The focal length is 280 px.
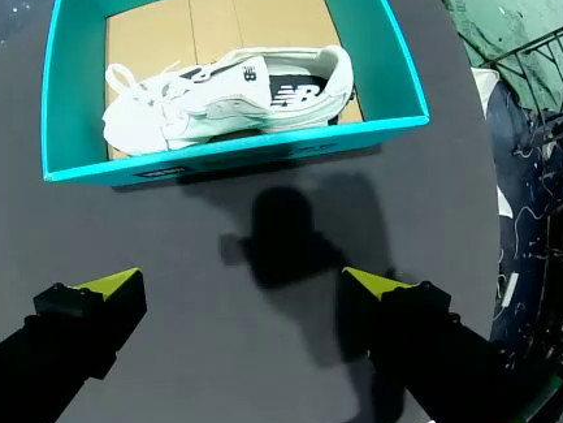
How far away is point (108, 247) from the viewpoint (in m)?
0.327

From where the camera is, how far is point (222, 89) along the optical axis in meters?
0.231

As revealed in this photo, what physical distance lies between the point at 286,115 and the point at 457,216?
328mm

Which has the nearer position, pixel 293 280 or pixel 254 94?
pixel 254 94

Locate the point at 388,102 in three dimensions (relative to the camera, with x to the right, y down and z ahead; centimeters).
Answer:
(12.3, -11.7, 27.6)

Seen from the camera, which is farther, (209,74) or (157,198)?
(157,198)

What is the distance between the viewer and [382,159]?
361mm

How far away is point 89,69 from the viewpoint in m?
0.259

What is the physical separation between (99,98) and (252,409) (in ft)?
1.729

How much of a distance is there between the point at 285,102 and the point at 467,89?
0.358 metres

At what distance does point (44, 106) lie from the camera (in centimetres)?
17.9

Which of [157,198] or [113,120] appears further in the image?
[157,198]

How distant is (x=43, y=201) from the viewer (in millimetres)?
310

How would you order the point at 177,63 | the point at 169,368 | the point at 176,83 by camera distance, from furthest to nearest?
the point at 169,368, the point at 177,63, the point at 176,83

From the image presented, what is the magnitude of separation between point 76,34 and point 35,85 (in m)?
0.182

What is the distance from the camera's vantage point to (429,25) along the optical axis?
1.192 ft

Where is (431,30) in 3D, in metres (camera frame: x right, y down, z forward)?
(0.286, -0.306, 0.364)

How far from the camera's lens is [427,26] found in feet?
1.190

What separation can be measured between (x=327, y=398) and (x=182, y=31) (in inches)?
24.14

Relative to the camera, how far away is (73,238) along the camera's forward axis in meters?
0.320

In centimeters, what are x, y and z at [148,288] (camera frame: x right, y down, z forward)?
(-17.6, 11.0, 33.6)

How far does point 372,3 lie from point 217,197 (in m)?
0.299

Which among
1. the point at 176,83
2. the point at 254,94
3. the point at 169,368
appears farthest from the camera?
the point at 169,368
